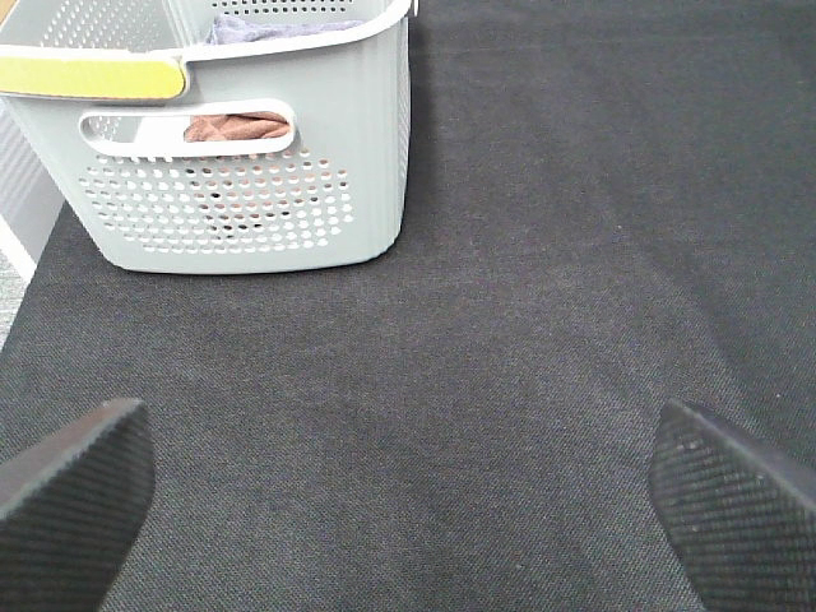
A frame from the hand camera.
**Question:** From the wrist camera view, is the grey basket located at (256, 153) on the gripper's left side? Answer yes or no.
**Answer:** yes

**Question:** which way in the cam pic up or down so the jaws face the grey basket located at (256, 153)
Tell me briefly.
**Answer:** Up, in the camera frame.

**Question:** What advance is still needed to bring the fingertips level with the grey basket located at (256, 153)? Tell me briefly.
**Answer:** Around 264 mm forward.

